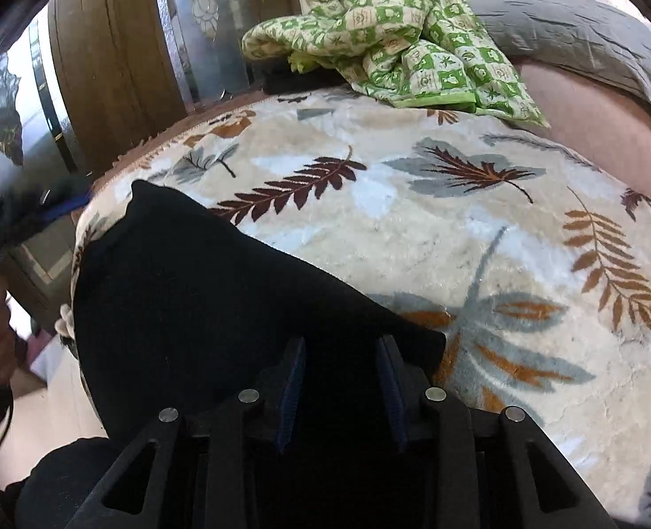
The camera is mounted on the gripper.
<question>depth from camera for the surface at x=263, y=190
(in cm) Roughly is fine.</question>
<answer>About 24 centimetres.</answer>
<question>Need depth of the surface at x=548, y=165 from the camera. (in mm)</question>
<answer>228 millimetres from the camera.</answer>
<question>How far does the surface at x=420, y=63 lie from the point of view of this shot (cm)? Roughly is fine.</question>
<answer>About 33 centimetres.</answer>
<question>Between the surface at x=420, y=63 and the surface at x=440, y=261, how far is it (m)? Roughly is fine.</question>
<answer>About 0.39 metres, straight-line.</answer>
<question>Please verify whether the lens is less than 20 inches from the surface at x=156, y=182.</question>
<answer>Yes</answer>
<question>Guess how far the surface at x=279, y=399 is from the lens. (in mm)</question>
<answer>It's 76 millimetres away.</answer>
